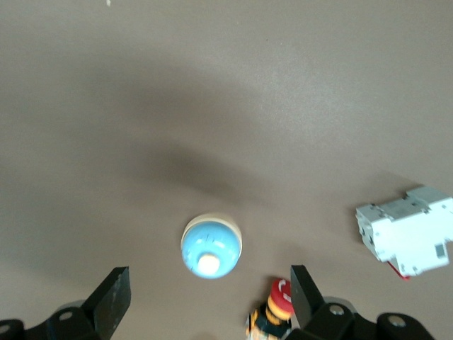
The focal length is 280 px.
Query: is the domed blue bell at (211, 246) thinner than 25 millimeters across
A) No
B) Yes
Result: A)
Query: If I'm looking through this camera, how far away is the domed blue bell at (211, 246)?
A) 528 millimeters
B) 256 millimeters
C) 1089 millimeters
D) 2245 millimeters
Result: B)
